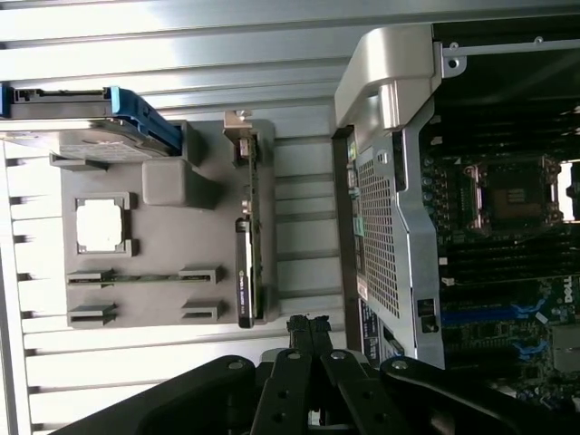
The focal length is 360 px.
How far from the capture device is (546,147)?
354mm

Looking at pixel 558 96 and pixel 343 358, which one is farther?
pixel 558 96

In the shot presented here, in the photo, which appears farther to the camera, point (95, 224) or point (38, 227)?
point (38, 227)

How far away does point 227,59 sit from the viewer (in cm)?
36.8

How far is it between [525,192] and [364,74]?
0.245 meters

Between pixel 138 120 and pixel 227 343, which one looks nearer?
pixel 138 120

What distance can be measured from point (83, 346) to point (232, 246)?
193mm

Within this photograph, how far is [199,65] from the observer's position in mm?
369

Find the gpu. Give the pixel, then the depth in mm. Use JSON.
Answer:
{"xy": [255, 227], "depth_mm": 299}

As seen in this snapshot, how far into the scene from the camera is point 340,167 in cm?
35.4

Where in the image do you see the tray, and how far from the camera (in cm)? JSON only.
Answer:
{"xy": [173, 227], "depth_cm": 36.6}

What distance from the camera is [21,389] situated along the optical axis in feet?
1.233

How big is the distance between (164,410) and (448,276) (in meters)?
0.320

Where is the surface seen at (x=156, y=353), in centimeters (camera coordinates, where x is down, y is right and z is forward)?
(13.9, -14.0, 37.4)

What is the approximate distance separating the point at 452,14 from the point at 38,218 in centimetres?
48.5

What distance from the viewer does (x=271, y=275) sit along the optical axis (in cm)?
36.6

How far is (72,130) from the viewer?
22.4 centimetres

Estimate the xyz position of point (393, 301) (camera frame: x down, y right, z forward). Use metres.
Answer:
(0.054, 0.071, 0.242)

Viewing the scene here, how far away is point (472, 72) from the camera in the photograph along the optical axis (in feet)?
0.749
